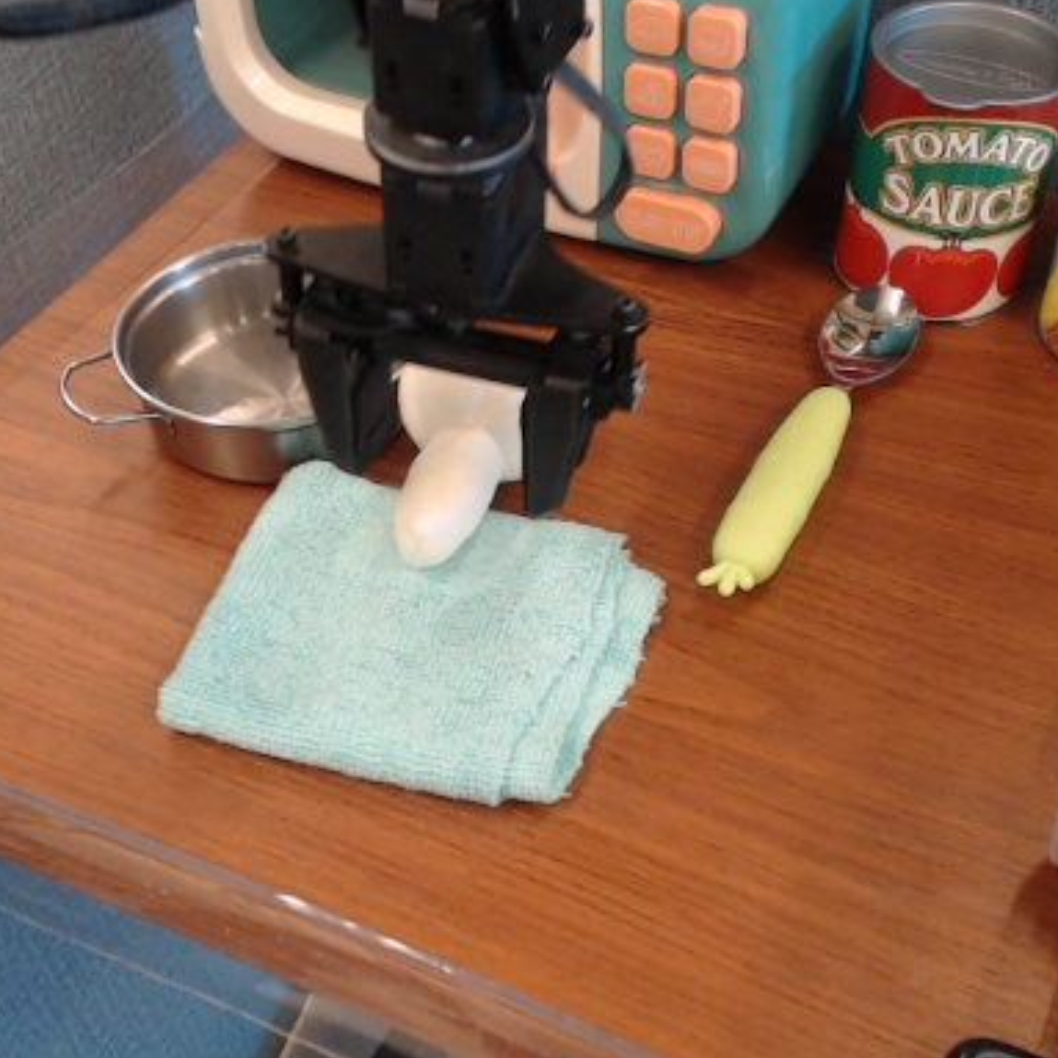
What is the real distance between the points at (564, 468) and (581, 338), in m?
0.035
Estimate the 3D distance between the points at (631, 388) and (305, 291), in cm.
9.2
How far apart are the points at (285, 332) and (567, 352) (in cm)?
8.1
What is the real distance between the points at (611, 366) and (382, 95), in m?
0.089
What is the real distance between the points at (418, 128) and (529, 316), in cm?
5.5
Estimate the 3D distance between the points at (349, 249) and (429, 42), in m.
0.077
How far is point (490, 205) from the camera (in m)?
0.397
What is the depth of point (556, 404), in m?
0.427
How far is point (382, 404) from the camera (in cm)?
47.8
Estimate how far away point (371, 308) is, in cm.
44.8
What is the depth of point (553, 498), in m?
0.453
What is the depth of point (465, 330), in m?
0.443
